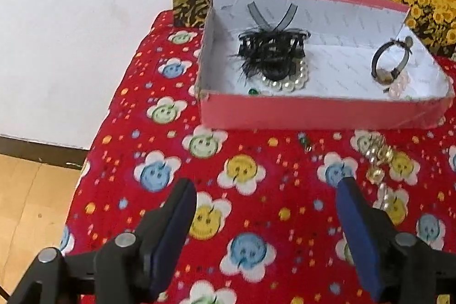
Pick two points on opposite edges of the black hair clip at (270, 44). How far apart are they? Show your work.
True span ≈ 7.9 cm
Edge pixels: (240, 41), (303, 48)
Apparent span = √((303 − 240)² + (48 − 41)²) = 63 px
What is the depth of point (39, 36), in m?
0.45
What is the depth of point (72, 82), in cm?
53.7
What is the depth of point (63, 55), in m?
0.49
